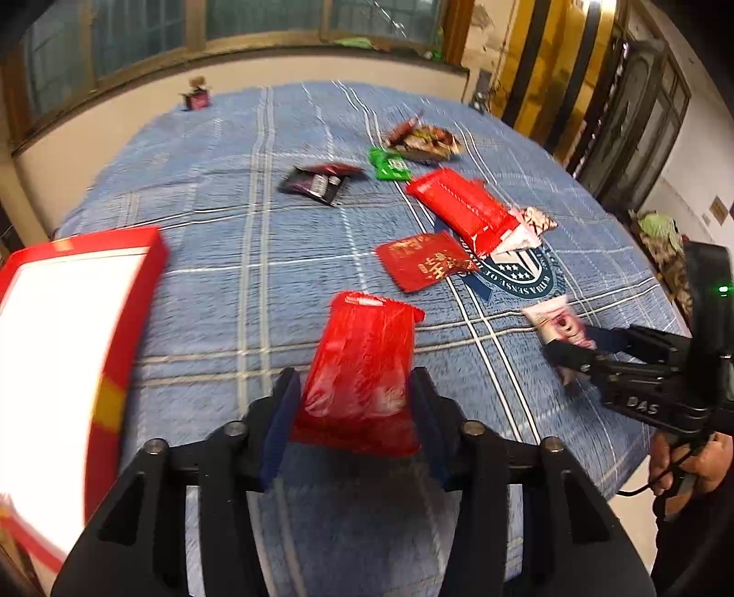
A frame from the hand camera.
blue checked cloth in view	True
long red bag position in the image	column 464, row 209
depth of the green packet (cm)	29.1
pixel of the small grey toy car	Can't see any small grey toy car
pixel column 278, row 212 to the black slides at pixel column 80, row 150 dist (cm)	Black slides not found
